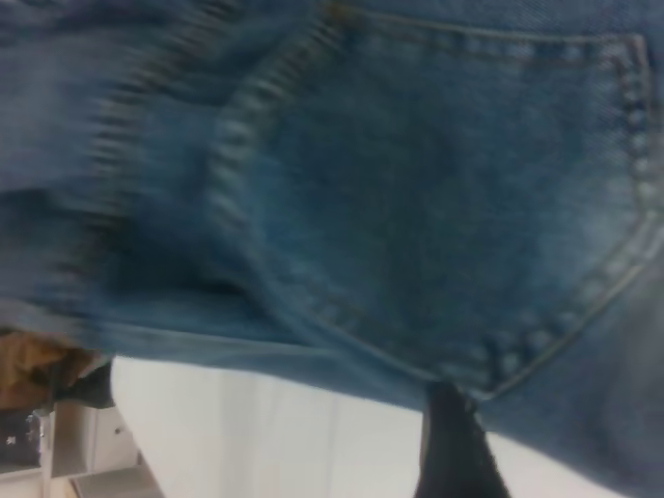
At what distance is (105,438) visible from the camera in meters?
2.70

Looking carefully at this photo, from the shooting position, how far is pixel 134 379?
652 millimetres

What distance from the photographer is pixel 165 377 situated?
0.58 m

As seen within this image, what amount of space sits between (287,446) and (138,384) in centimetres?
30.0

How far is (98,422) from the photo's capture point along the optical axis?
268.2 cm

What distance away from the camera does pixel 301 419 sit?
0.38m

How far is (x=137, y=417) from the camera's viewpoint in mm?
644

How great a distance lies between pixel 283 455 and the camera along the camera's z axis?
0.40m

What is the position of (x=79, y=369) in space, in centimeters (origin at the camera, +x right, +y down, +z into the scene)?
(-70.5, 33.1, 181.8)

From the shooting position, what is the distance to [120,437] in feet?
8.98

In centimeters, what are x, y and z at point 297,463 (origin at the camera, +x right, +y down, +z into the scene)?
(-1.7, 12.7, 38.3)

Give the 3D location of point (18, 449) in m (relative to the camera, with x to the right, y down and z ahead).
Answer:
(-1.350, 0.859, 2.792)

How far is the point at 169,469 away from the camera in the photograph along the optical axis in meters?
0.56

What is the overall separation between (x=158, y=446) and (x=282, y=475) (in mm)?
234
